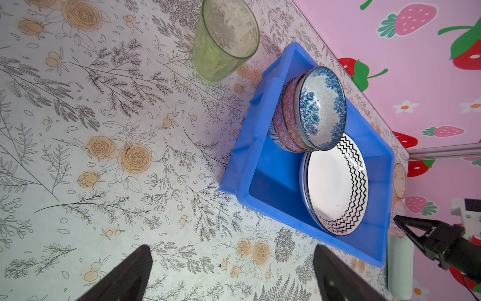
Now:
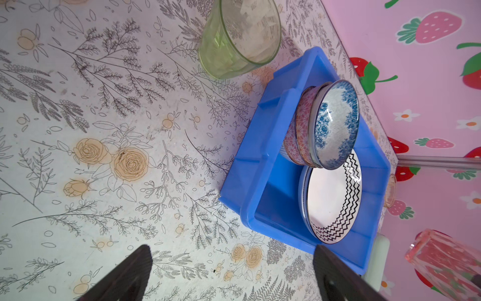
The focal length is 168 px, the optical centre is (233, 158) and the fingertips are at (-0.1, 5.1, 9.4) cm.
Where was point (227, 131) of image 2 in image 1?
[223, 128]
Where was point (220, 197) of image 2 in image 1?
[220, 189]
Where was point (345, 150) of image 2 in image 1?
[337, 133]
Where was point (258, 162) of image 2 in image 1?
[249, 145]
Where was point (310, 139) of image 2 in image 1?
[297, 121]
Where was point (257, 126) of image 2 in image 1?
[249, 119]
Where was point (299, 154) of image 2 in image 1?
[291, 139]
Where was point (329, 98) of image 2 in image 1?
[314, 87]
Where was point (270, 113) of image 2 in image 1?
[259, 104]
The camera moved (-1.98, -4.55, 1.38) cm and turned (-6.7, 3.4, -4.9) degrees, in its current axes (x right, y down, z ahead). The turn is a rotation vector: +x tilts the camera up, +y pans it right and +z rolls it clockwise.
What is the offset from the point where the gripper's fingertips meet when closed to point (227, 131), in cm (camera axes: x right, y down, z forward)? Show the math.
Same point in image 1: (223, 128)
Lens distortion: small
With the camera's turn undone = (223, 128) rotated by (6.7, -3.4, 4.9) degrees = (216, 106)
Shift in y = 106 - 131 = -25 px
Pixels from centre = 106 - 158 = -52 px
Depth = (focal length * move down - pixels from centre * move ahead) / shift = (168 * (-4.55) - (-52) * 1.38) / (-25) = (-764.4 - (-71.76)) / (-25) = -692.64 / (-25) = 27.7 cm
Right of the camera ≈ -0.9 cm
Down from the camera ≈ -4.1 cm
Offset = (right, down, depth) - fingertips = (-0.9, -4.1, 27.7) - (-0.1, 5.1, 9.4) = (-0.8, -9.2, 18.3) cm
Would closing now pinch that exact spot? no
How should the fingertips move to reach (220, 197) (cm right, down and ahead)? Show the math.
Same point in image 1: (220, 189)
Lens distortion: small
With the camera's turn undone = (220, 189) rotated by (6.7, -3.4, 4.9) degrees = (208, 168)
Shift in y = 168 - 197 = -29 px
Pixels from centre = 168 - 158 = 10 px
Depth = (focal length * move down - pixels from centre * move ahead) / shift = (168 * (-4.55) - 10 * 1.38) / (-29) = (-764.4 - 13.8) / (-29) = -778.2 / (-29) = 26.8 cm
Right of the camera ≈ -2.1 cm
Down from the camera ≈ 5.9 cm
Offset = (right, down, depth) - fingertips = (-2.1, 5.9, 26.8) - (-0.1, 5.1, 9.4) = (-2.0, 0.8, 17.4) cm
Would closing now pinch that exact spot? no
